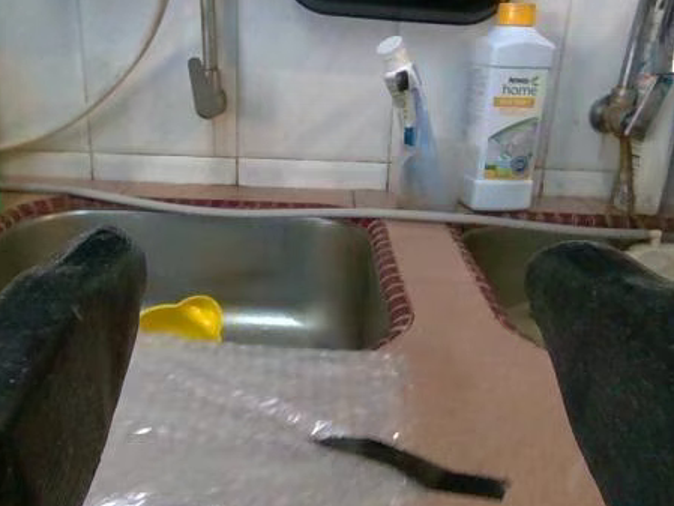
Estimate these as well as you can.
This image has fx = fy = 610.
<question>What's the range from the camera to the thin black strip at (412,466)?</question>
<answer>Looks like 11.6 in.</answer>
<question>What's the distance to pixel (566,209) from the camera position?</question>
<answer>I'd say 28.3 in.</answer>
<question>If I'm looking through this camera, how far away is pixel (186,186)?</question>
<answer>About 29.1 in from the camera.</answer>
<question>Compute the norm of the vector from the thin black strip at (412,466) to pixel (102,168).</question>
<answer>Close to 23.6 in.</answer>
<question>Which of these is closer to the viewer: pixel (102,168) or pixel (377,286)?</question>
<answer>That's pixel (377,286).</answer>
